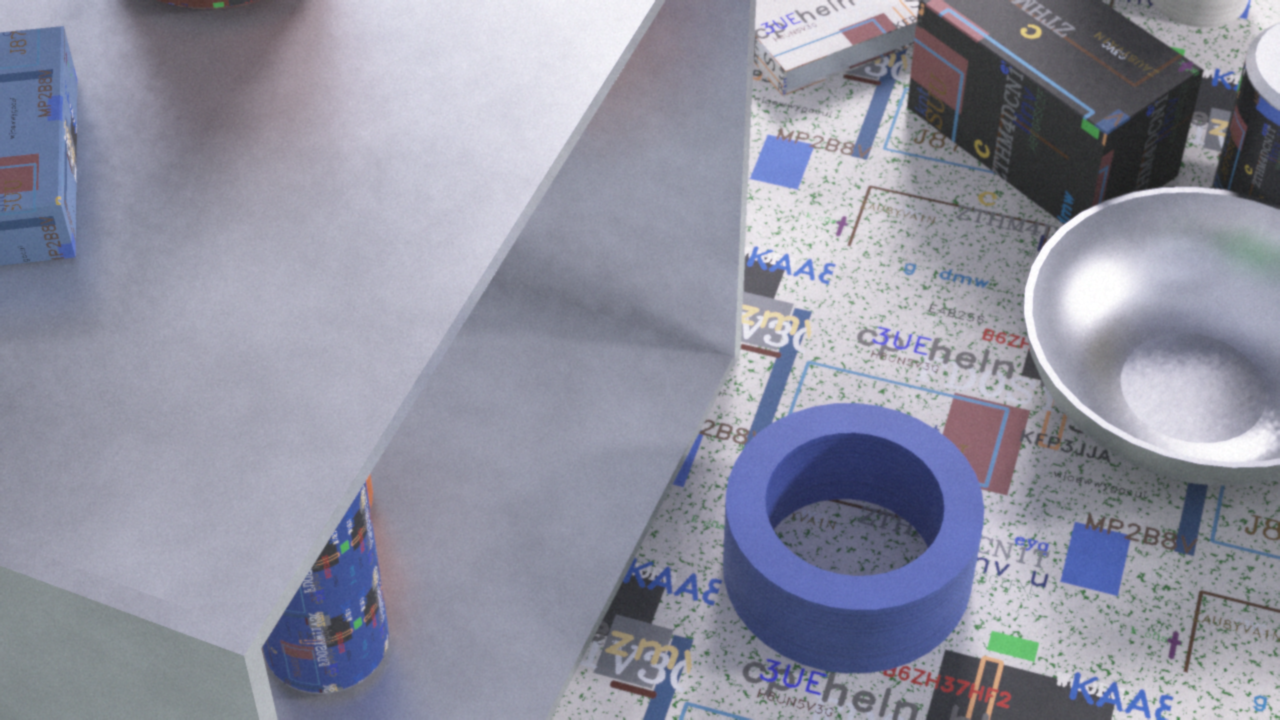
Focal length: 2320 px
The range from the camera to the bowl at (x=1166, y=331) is 111 centimetres.
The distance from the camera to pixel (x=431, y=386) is 108 centimetres.
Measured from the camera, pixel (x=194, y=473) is 67 centimetres away.
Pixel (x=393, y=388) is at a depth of 69 centimetres.
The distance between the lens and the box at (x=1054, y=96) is 111 centimetres.
